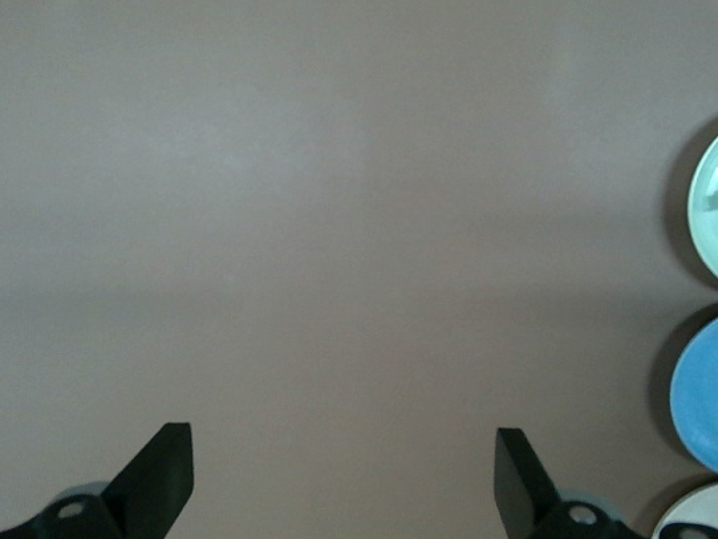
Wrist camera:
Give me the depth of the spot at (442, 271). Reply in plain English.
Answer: The depth is 21.5 inches.
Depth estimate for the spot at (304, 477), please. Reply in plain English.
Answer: Somewhere near 23.7 inches.
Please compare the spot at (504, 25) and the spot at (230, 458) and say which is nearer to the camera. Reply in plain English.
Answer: That's the spot at (504, 25).
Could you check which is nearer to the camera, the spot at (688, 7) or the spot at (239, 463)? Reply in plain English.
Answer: The spot at (688, 7).
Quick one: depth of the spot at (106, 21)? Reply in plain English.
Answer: It's about 21.0 inches away.
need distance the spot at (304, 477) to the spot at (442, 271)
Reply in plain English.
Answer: Best guess: 11.3 inches.
